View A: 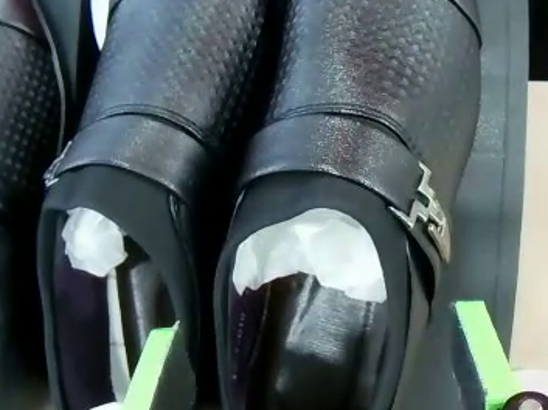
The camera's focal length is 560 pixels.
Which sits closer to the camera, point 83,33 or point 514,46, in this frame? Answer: Point 514,46.
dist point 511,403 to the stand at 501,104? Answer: 0.175 meters.
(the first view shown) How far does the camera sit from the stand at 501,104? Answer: 0.236 meters.
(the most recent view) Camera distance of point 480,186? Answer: 0.243 meters.
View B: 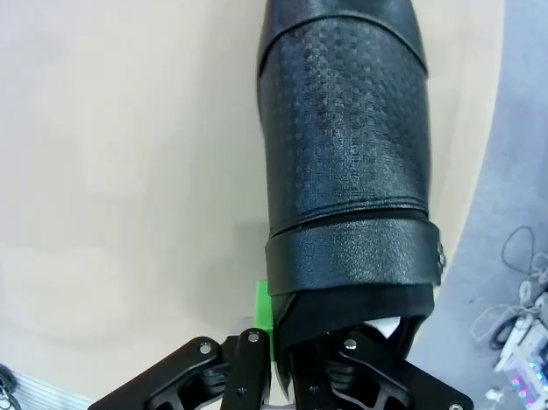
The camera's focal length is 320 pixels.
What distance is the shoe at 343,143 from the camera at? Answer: 0.106 meters.
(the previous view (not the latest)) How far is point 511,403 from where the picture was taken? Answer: 0.093 meters.
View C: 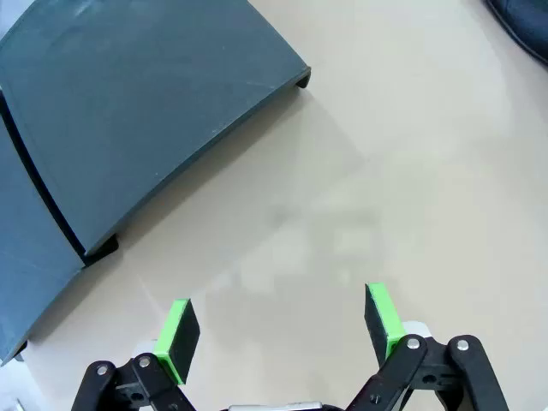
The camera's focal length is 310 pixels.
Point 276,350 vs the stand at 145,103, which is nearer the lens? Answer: The stand at 145,103.
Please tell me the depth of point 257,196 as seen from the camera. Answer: 0.254 meters.
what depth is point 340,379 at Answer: 0.227 meters.
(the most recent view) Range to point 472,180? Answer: 0.225 meters.
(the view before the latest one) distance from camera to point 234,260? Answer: 0.206 meters.
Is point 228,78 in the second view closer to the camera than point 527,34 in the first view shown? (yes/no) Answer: Yes.
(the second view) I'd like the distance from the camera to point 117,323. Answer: 0.234 meters.
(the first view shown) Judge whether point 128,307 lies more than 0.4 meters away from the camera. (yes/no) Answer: No.
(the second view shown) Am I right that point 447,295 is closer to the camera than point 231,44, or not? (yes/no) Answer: No.
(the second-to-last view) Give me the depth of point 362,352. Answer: 0.091 meters.
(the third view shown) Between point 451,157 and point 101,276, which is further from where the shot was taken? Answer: Point 101,276.
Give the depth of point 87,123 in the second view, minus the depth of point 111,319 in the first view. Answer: -0.073 meters.
